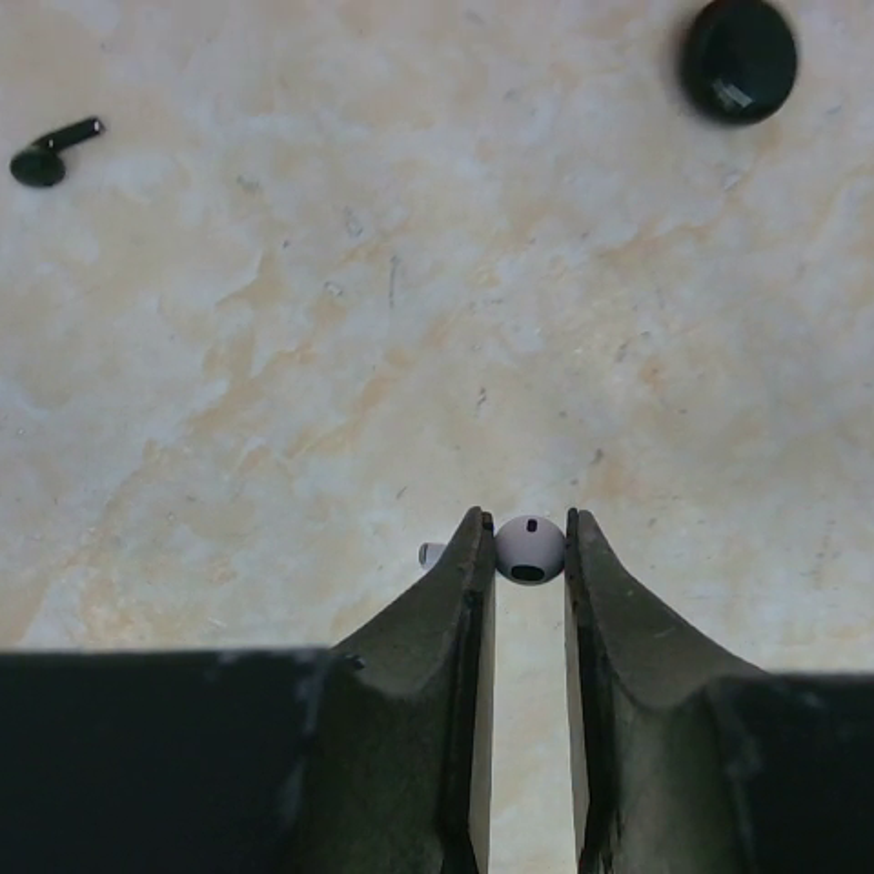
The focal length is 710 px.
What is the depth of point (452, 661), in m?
0.075
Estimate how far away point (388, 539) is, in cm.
27.6
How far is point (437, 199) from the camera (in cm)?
26.9
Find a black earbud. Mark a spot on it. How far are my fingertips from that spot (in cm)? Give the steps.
Where the fingertips would meet: at (534, 530), depth: about 14.9 cm
Black earbud: at (37, 164), depth: about 23.1 cm
Forward = object depth - fingertip depth = 23.1 - 14.9 = 8.2 cm
Right of the fingertips: about -16.3 cm
Down from the fingertips: about -10.9 cm
Distance = sqrt(forward^2 + right^2 + down^2) = sqrt(8.2^2 + (-16.3)^2 + (-10.9)^2) = 21.3 cm
